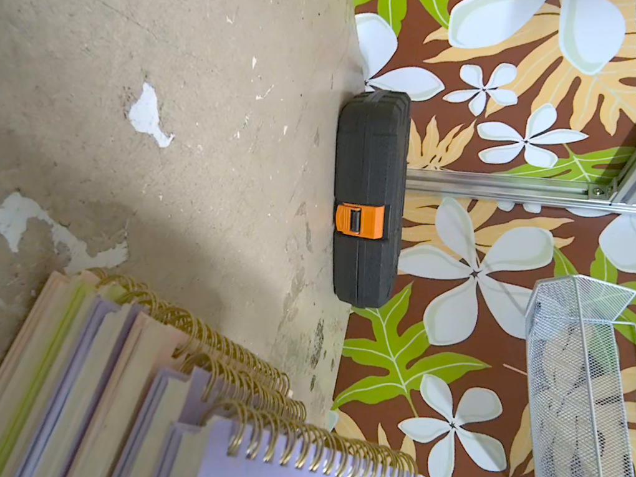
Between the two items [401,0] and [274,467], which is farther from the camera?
[401,0]

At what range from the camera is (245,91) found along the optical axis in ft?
0.868

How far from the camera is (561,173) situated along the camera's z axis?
0.731 meters

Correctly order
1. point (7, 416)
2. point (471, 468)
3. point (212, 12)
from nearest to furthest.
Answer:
point (7, 416), point (212, 12), point (471, 468)

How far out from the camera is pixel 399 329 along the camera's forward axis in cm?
72.3

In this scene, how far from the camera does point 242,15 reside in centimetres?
24.9

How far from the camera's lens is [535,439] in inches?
23.53

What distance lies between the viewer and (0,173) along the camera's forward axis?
12.0 centimetres

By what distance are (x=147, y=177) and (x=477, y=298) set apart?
0.642 m

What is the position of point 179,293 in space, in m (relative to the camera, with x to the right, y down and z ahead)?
(-0.076, 0.028, 0.222)

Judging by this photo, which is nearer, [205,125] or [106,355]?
[106,355]

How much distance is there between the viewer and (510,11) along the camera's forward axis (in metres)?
0.506

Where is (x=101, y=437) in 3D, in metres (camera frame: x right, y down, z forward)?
(-0.061, 0.053, 0.113)

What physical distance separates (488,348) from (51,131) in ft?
2.229

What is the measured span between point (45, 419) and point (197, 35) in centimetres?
17.5

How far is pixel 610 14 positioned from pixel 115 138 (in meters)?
0.546

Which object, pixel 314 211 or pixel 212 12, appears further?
pixel 314 211

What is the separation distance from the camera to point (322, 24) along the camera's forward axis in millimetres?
391

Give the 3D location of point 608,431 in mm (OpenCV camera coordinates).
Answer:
(382, 240, 602)

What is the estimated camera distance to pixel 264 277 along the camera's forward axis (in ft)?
1.080

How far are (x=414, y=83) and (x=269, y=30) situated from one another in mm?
393

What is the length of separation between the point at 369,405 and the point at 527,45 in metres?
0.521

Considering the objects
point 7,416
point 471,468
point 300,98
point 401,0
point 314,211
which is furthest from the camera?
point 471,468
